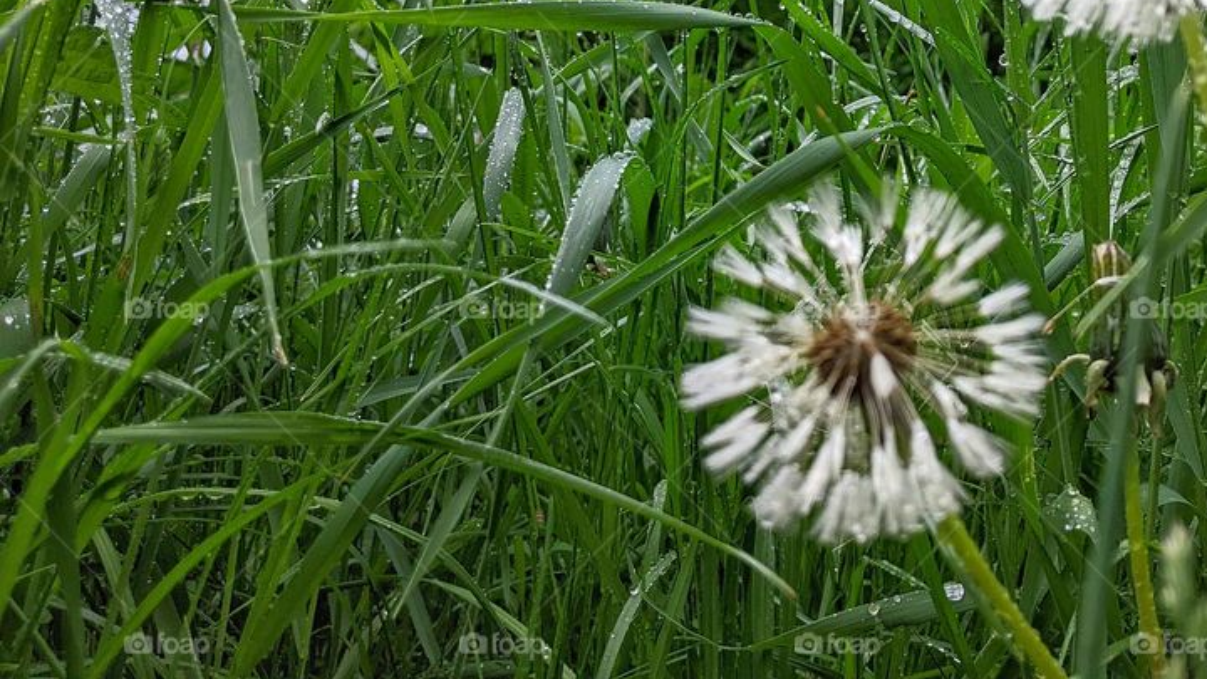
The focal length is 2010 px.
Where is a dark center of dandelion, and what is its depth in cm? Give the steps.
Pixel: (859, 349)
Edges: (817, 374), (909, 322)
Apparent span = √((909 - 817)² + (374 - 322)²) = 106 px
Physical span ≈ 1.2 cm
Distance = focal length × physical span / apparent span = 2010 × 1.2 / 106 = 22.8 cm
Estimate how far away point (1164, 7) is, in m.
0.229
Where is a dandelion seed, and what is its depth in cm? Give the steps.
Pixel: (864, 364)
Edges: (777, 525), (951, 200)
Apparent span = √((951 - 777)² + (525 - 200)²) = 369 px
Physical span ≈ 4.2 cm
Distance = focal length × physical span / apparent span = 2010 × 4.2 / 369 = 22.9 cm
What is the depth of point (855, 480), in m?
0.222
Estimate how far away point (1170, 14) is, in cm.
23.1
